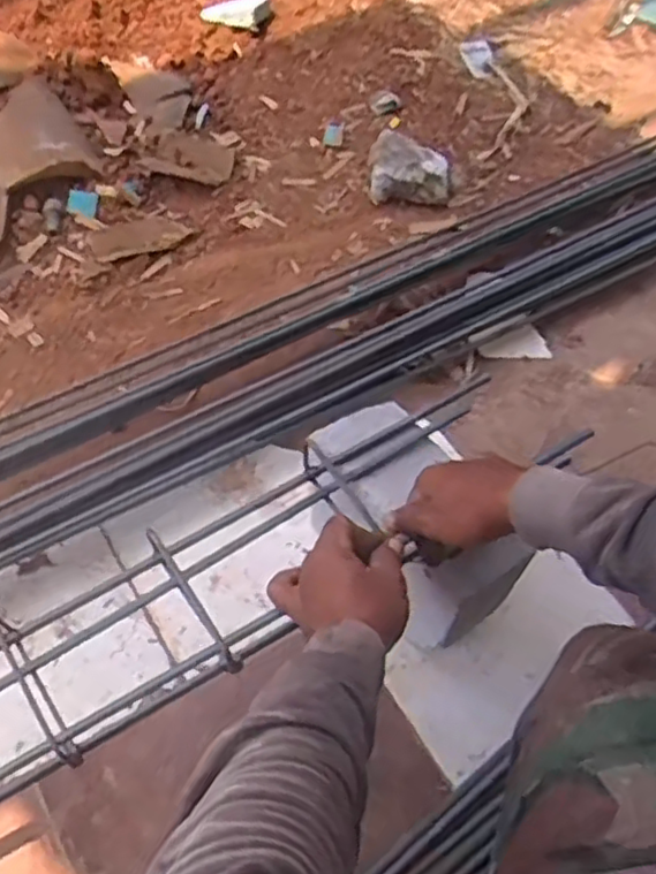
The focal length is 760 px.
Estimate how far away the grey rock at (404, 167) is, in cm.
127.3
